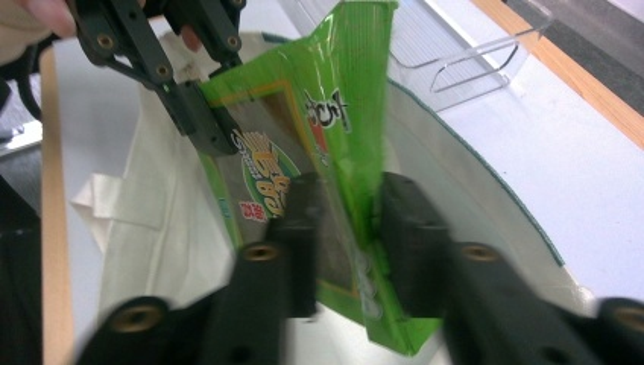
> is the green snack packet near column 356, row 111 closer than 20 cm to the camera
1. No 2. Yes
2. Yes
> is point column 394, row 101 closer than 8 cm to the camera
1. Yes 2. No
2. No
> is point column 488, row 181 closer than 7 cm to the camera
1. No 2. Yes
1. No
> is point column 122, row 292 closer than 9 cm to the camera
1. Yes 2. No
2. No
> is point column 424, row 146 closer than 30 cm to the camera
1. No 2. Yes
2. Yes
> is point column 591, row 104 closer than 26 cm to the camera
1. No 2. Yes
1. No
